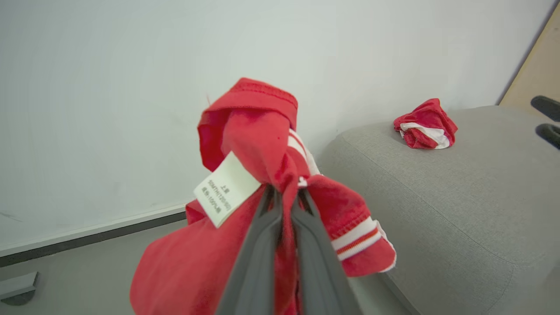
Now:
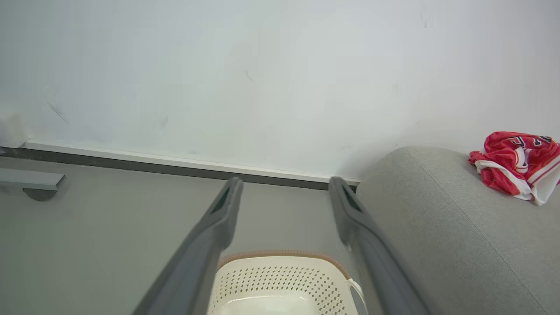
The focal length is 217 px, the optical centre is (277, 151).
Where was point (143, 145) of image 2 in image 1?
[104, 214]
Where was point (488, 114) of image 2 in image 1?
[405, 78]
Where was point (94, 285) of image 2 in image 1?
out of view
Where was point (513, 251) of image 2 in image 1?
[440, 199]
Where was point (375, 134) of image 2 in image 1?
[316, 129]
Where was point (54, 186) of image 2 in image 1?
[31, 286]
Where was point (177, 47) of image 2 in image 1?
[102, 119]
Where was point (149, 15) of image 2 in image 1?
[63, 101]
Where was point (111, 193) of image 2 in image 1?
[89, 271]
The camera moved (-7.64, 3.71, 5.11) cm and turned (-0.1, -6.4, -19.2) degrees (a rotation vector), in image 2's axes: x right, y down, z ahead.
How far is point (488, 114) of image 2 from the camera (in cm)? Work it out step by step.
In image 1: (405, 78)
Lens distortion: too large to triangulate
Estimated depth ≈ 70.9 cm
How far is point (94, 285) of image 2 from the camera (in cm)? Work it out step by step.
In image 1: out of view, so can't triangulate
Estimated depth ≈ 41.1 cm
